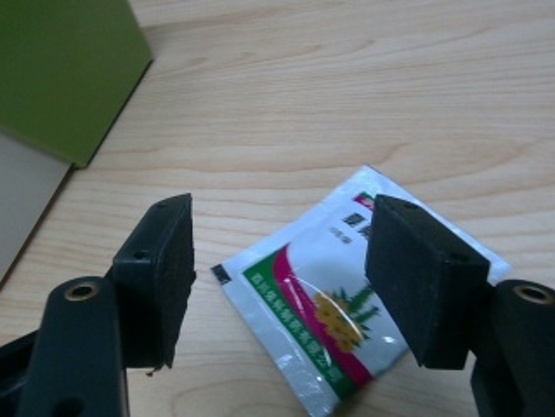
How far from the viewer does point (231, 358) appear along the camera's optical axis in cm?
13.6

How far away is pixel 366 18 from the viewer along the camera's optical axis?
0.867 ft

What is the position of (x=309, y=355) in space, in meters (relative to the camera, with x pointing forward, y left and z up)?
(0.129, -0.011, -0.050)

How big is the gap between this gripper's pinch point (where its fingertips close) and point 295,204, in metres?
0.06

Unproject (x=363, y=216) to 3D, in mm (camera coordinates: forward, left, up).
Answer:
(160, -35, -3)

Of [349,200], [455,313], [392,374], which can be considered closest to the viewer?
[455,313]

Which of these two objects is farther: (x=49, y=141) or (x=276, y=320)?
(x=49, y=141)

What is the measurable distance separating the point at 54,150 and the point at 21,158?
0.058ft

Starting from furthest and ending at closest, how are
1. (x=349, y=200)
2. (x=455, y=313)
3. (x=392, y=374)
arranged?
(x=349, y=200)
(x=392, y=374)
(x=455, y=313)

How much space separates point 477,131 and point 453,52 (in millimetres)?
66

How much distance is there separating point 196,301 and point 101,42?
0.18m

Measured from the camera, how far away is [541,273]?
0.453 feet

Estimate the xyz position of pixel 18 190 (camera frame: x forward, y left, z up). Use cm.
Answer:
(17.9, 13.2, 0.9)

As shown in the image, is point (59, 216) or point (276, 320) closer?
point (276, 320)

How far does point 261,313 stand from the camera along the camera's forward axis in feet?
0.46

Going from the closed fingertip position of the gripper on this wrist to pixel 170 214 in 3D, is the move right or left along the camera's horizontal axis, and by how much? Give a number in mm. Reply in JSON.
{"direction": "left", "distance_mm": 24}

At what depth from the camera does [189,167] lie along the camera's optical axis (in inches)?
8.00

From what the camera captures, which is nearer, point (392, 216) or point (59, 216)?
point (392, 216)

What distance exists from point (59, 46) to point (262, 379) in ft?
0.65

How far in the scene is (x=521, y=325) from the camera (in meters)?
0.06

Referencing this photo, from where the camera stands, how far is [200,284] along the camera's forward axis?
0.16 metres

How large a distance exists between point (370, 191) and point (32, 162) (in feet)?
0.56

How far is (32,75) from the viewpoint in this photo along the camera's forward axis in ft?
0.58

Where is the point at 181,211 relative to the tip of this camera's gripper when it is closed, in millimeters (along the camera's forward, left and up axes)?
(-22, 22, 8)

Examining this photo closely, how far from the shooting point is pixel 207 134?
0.715 ft

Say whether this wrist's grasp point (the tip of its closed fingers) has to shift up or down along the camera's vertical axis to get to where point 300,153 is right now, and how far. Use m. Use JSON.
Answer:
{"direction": "up", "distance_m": 0.036}

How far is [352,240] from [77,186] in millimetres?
160
